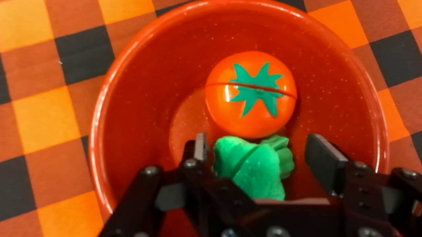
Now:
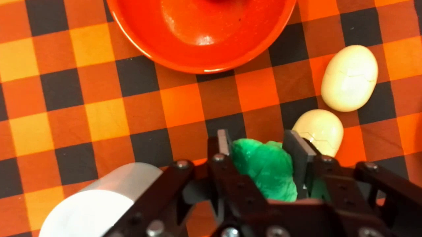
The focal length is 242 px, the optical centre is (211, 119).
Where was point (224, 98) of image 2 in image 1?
out of view
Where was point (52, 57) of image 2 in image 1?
out of view
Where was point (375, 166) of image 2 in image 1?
on the gripper
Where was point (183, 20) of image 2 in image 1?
hidden
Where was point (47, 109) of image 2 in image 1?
out of view
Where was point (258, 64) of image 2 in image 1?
hidden
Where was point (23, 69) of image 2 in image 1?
out of view
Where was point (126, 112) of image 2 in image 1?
out of view
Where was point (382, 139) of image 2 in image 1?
out of view
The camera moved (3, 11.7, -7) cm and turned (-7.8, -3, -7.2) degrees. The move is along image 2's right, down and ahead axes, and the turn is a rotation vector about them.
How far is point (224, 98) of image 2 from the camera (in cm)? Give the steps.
In image 1: out of view, so can't triangulate
Estimated depth: about 25.5 cm
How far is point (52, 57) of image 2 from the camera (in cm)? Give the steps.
In image 1: out of view, so can't triangulate
Estimated depth: about 25.4 cm
